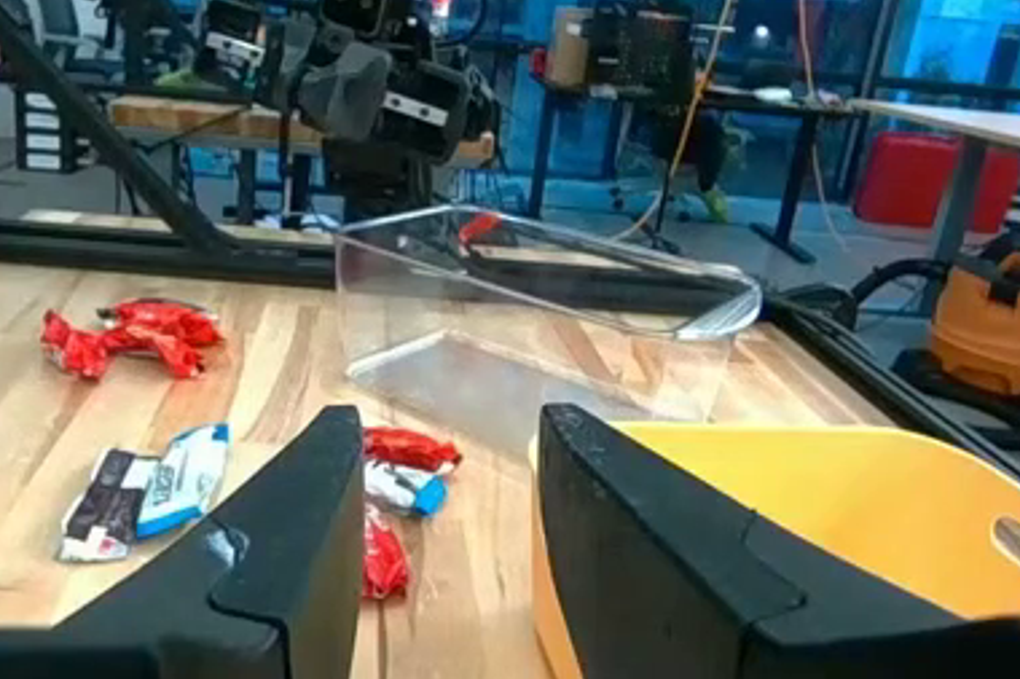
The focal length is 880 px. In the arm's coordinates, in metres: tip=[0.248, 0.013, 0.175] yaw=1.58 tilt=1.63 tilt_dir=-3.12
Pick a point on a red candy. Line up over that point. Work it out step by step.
Red candy: at (403, 446)
Spot straight below the gripper: below the image
Gap right in the image: about 0.010 m
Gap up in the image: about 0.323 m
Image right, in the arm's axes = (cos(yaw), sin(yaw)) = (cos(1.58), sin(1.58)) = (-0.009, 1.000)
Image up, in the arm's axes = (-sin(yaw), cos(yaw)) = (-1.000, -0.009)
Move = gap right * image right + gap up * image up = 0.010 * (-0.009, 1.000) + 0.323 * (-1.000, -0.009) = (-0.323, 0.007) m
Goal = tip + move = (0.248, 0.013) + (-0.323, 0.007) = (-0.075, 0.020) m
Distance to move = sqrt((-0.323)^2 + 0.007^2) = 0.323 m
Lined up to begin with (within 0.02 m)? 0.323 >= 0.02, so no
